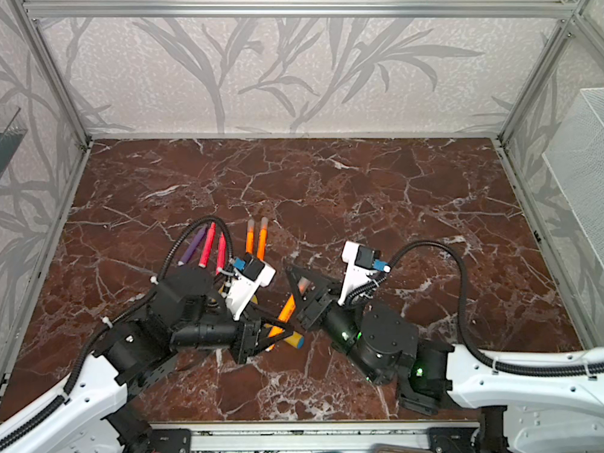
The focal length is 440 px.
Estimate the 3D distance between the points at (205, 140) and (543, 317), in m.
0.904
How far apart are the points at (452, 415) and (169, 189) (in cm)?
77.9
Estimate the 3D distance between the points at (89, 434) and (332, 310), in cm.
37.7
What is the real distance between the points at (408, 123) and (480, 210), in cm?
31.3
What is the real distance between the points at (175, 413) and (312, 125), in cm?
78.5
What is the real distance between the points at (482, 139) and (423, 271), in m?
0.497
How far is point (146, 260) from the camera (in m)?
0.993
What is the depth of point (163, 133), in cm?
127.4
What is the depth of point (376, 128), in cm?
127.5
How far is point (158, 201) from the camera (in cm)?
109.9
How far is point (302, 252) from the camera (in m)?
1.007
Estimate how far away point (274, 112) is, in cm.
122.3
